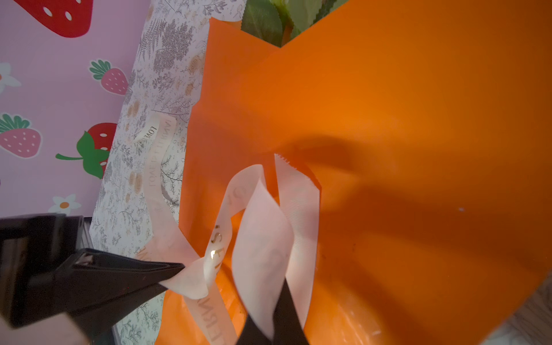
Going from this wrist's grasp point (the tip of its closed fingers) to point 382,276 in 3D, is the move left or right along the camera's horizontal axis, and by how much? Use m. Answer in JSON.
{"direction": "right", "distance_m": 0.054}

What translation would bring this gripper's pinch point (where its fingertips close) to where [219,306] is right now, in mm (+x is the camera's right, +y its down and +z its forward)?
(-42, 55, 62)

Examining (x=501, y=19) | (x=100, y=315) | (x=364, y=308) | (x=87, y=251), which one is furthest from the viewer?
(x=87, y=251)

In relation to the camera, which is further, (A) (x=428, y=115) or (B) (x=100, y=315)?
(B) (x=100, y=315)

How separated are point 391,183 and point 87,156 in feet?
2.458

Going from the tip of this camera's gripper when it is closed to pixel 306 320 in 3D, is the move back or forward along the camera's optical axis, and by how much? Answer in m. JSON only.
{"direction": "forward", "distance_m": 0.022}

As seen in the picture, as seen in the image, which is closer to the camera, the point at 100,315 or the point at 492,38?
the point at 492,38

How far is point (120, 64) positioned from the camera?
54.9cm

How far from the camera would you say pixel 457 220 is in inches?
3.01

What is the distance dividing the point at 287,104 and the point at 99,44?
0.655 meters

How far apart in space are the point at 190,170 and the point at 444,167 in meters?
0.208

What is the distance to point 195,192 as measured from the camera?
0.662 ft

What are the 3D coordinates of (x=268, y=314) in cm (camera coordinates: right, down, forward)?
(-0.1, 4.6, 6.5)

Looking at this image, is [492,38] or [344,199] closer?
[492,38]

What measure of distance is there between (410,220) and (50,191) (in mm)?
790

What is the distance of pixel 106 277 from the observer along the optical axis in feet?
0.403

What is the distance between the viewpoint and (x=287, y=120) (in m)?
0.126

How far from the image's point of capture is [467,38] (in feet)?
0.231

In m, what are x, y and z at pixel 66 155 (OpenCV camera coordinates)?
(-0.558, -0.030, 0.523)

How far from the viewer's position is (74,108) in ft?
1.663

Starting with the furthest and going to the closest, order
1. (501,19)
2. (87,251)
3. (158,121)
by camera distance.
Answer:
(158,121)
(87,251)
(501,19)

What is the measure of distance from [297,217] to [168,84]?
36.9 centimetres

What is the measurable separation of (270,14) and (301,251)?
7.24 inches

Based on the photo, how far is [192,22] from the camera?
34.0 centimetres

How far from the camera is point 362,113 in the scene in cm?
9.6

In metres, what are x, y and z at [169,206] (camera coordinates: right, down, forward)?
(-0.158, 0.055, 0.296)

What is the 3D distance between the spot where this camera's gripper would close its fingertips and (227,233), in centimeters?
5.0
